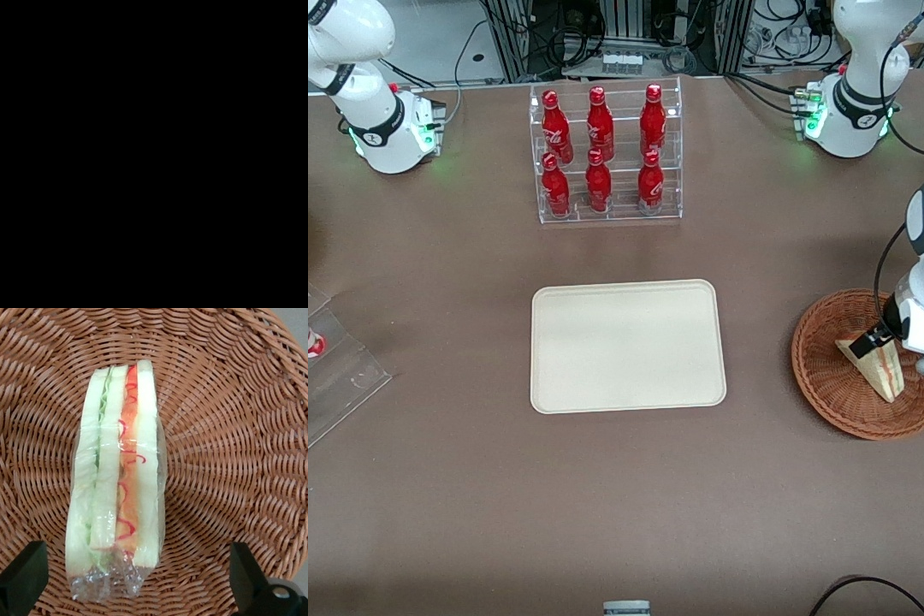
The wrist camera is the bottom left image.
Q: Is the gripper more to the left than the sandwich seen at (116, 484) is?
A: No.
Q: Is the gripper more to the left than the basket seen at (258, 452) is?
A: Yes.
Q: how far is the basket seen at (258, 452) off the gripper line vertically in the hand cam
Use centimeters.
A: Jog 3.0 cm up.
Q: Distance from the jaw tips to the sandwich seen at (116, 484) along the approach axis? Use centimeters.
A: The sandwich seen at (116, 484): 1.4 cm.
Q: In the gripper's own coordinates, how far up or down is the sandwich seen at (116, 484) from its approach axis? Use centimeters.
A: 3.1 cm up in the wrist view.
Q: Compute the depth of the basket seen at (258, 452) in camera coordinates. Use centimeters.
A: Looks like 26.6 cm.
